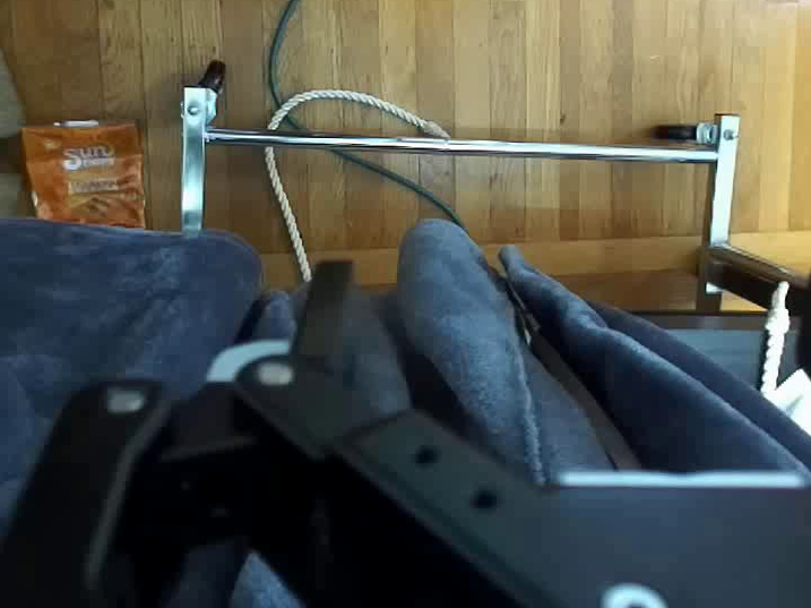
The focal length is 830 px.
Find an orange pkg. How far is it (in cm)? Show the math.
Location: (80, 153)
Endpoints: (29, 177), (142, 173)
Size in the image = √((142 − 29)² + (177 − 173)²) = 113 px
Real size ≈ 13.9 cm
Distance = focal length × real size ÷ size in the image = 830 × 13.9 ÷ 113 = 102.1 cm
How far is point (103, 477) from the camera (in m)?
0.093
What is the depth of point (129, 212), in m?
1.094
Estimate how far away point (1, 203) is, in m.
1.015
